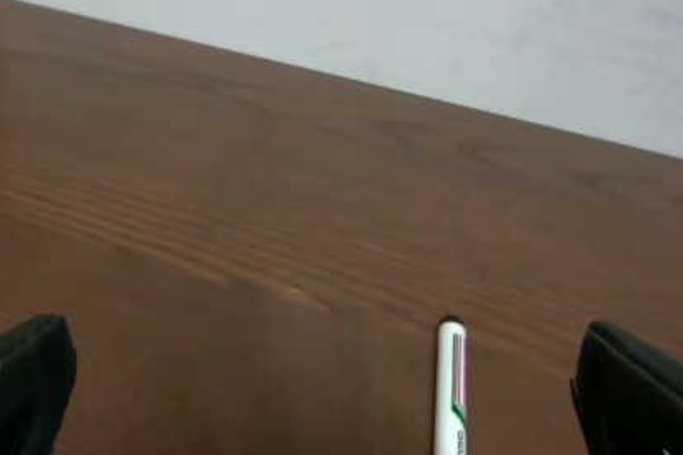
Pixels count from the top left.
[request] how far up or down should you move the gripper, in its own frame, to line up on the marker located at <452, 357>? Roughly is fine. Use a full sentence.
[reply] The TCP, moving up or down in the gripper's frame to center on the marker located at <452, 357>, needs to go 0.16 m down.
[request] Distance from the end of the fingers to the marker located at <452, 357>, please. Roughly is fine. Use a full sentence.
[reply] The gap between the jaw tips and the marker located at <452, 357> is about 0.22 m.
